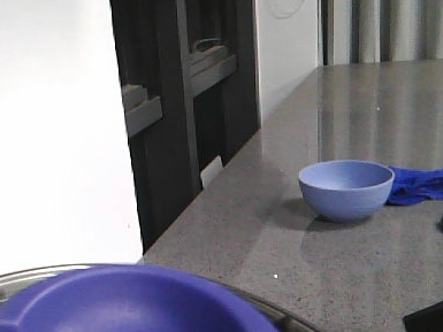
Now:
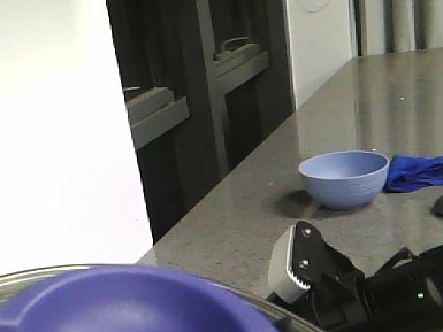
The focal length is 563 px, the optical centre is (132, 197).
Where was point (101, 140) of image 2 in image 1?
[98, 138]
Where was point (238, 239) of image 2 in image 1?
[237, 251]
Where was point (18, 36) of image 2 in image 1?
[19, 13]
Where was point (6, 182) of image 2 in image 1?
[0, 182]
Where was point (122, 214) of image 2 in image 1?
[115, 220]
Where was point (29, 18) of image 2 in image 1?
out of view
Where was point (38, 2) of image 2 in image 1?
out of view
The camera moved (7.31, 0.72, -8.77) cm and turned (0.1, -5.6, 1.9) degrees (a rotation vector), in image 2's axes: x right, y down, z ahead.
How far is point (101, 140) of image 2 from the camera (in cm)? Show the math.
In image 1: (98, 138)
Lens distortion: small
With the camera's turn undone = (98, 138) rotated by (-0.1, 5.6, -1.9) degrees = (151, 139)
Shift in x = 151 - 101 = 50 px
Pixels from centre = 151 - 132 = 19 px
Depth = (focal length · move right - pixels from centre · move ahead) / shift = (563 · 7.31 - 19 · (-8.77)) / 50 = (4115.53 - (-166.63)) / 50 = 4282.16 / 50 = 85.6 cm
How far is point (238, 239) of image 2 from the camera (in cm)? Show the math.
In image 1: (237, 251)
Lens distortion: small
With the camera's turn undone = (237, 251) rotated by (-0.1, 5.6, -1.9) degrees = (297, 249)
Shift in x = 297 - 238 = 59 px
Pixels from centre = 297 - 132 = 165 px
Depth = (focal length · move right - pixels from centre · move ahead) / shift = (563 · 7.31 - 165 · (-8.77)) / 59 = (4115.53 - (-1447.05)) / 59 = 5562.58 / 59 = 94.3 cm
